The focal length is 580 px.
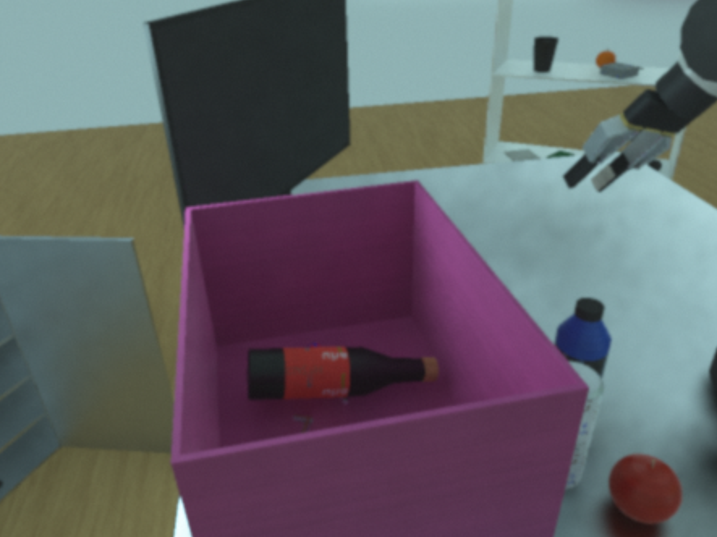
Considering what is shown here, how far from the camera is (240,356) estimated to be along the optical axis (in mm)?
804

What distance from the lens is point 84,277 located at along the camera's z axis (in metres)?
1.461

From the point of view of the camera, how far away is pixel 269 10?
88.9cm

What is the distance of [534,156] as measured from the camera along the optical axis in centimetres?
213.5

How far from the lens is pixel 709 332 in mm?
835

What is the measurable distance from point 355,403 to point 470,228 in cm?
50.5

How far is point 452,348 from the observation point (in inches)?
27.96

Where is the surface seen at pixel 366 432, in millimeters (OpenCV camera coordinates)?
(5, 114, 407)

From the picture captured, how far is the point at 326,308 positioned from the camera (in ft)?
2.732

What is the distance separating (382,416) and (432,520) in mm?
233

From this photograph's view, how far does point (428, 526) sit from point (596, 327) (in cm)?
31.1

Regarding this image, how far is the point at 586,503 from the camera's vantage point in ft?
1.986

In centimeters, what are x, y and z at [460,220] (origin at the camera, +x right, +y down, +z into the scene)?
(19.8, -9.3, 114.1)

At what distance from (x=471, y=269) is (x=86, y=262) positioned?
115.1 centimetres

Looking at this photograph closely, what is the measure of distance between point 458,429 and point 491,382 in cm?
18.9

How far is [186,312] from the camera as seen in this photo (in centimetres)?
53.1

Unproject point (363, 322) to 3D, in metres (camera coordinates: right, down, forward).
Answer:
(0.007, 0.080, 0.861)
